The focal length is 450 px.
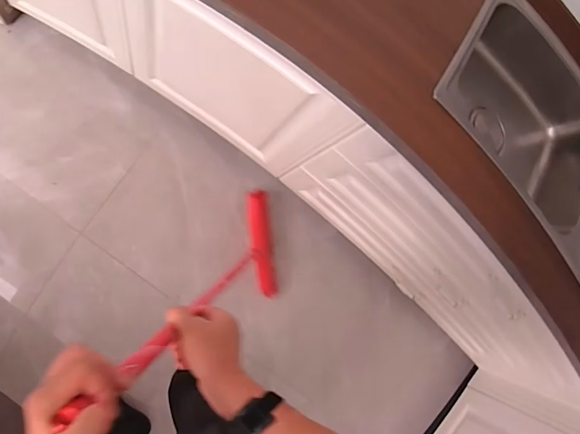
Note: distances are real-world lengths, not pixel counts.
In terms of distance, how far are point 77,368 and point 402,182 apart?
0.68 metres

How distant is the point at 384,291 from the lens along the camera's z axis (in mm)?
1482

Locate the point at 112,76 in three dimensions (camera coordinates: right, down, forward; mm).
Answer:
(-538, -475, 1307)

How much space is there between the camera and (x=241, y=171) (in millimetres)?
1372

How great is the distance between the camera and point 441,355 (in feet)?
5.16

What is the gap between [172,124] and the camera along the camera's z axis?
4.474 ft

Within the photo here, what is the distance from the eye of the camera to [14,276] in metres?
1.21

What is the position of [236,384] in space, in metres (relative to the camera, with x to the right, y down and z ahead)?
(-0.054, 0.180, 0.451)

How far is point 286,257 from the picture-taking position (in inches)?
55.11

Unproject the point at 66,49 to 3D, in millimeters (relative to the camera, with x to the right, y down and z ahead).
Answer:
(-685, -587, 1262)

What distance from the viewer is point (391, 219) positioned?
1035mm

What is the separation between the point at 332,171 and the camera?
3.372ft

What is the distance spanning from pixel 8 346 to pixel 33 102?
0.81 meters

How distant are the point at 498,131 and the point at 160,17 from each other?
31.34 inches

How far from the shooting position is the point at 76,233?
1266 mm
